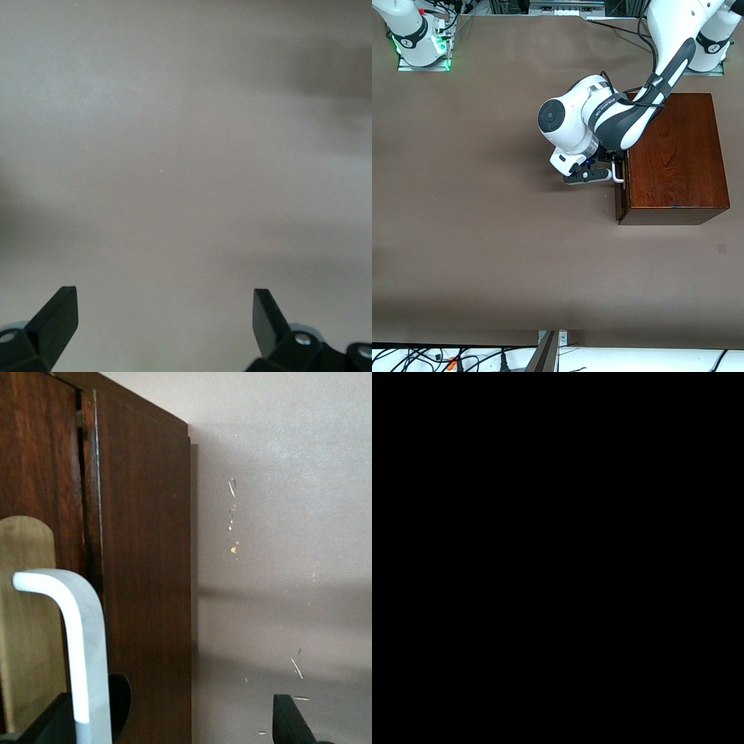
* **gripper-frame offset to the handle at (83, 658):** 3.1 centimeters left / 3.6 centimeters up / 4.1 centimeters back
